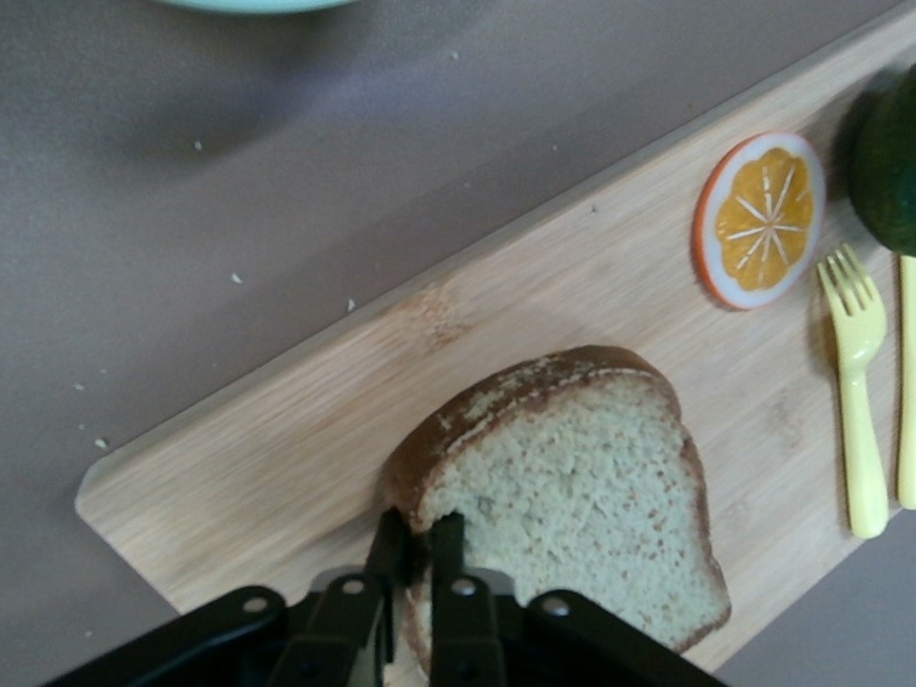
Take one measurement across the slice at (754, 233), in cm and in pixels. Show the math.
Actual size ≈ 5.7 cm
Edges: (737, 306), (780, 132)
Size in the image = √((780 − 737)² + (306 − 132)²) = 179 px
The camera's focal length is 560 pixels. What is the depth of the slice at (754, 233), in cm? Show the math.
Depth = focal length × actual size ÷ size in the image = 560 × 5.7 ÷ 179 = 17.8 cm
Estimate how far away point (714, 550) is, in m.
0.232
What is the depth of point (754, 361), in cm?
20.6
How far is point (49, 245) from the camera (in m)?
0.125
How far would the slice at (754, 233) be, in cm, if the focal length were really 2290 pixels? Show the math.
Depth = focal length × actual size ÷ size in the image = 2290 × 5.7 ÷ 179 = 72.9 cm
